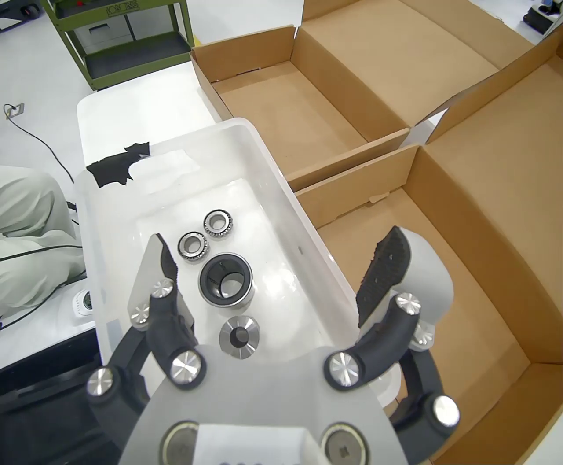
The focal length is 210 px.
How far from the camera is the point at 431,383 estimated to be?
6.7 cm

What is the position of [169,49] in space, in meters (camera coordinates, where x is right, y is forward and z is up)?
(-0.647, 1.220, 1.061)

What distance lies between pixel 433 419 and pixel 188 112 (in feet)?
1.508

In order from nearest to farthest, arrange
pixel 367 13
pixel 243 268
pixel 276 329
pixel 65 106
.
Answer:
pixel 243 268
pixel 276 329
pixel 367 13
pixel 65 106

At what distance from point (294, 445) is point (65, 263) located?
0.701 meters

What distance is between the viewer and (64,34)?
863mm

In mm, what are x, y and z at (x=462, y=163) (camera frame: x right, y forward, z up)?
(227, 242, 73)

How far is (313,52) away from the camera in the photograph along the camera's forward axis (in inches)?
14.83

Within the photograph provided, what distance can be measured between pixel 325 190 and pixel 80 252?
0.697 meters

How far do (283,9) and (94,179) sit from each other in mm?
2421

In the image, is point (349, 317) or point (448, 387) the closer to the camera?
point (349, 317)

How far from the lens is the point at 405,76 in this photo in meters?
0.309

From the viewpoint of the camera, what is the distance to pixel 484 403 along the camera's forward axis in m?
0.207

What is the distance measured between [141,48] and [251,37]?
1382 mm

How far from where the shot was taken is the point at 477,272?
0.833 feet

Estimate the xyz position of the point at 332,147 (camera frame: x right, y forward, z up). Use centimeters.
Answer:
(9.2, 34.5, 12.6)

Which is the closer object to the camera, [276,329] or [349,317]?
[349,317]

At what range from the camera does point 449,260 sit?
0.887 ft

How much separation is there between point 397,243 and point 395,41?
1.407 feet

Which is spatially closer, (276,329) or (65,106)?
(276,329)

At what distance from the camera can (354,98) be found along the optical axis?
1.119 feet

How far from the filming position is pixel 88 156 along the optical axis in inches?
13.13

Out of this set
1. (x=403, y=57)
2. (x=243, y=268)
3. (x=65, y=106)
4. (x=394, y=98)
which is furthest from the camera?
(x=65, y=106)
